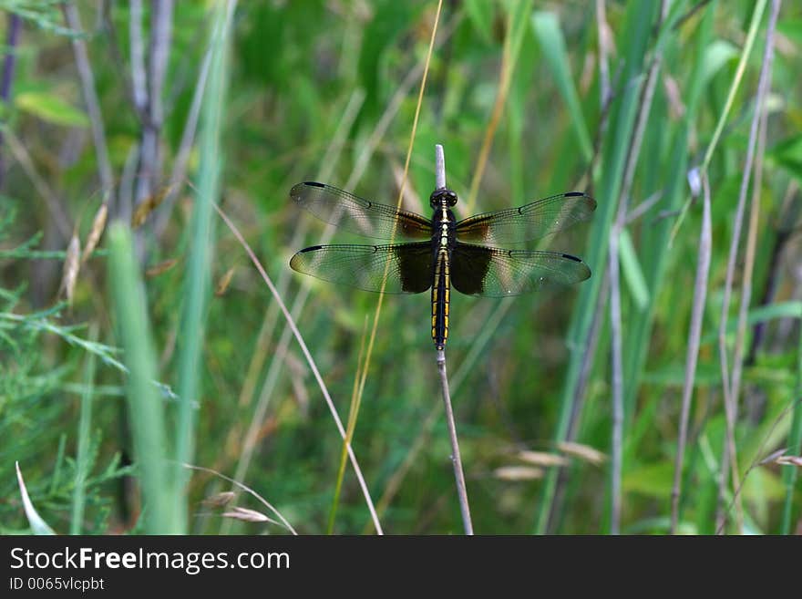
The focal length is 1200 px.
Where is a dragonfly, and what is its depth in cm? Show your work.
Location: (443, 247)
Edges: (301, 250), (585, 263)
Span in the image = sqrt((585 - 301)^2 + (263 - 250)^2) = 284 px
Physical span ≈ 8.0 cm
Depth = focal length * physical span / span in the image = 1200 * 8.0 / 284 = 33.8 cm
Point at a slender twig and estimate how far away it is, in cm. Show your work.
Location: (446, 382)
Edges: (435, 147), (465, 532)
Span in the image = sqrt((465 - 435)^2 + (532 - 147)^2) = 386 px
Physical span ≈ 8.9 cm
Depth = focal length * physical span / span in the image = 1200 * 8.9 / 386 = 27.7 cm
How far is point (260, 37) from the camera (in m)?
0.414
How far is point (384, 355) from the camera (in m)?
0.466
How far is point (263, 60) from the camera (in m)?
0.418
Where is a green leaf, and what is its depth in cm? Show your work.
Location: (561, 71)
Edges: (539, 11), (589, 159)
Span in the image = sqrt((589 - 539)^2 + (159 - 11)^2) = 156 px
Physical span ≈ 4.7 cm
Depth = focal length * physical span / span in the image = 1200 * 4.7 / 156 = 36.2 cm
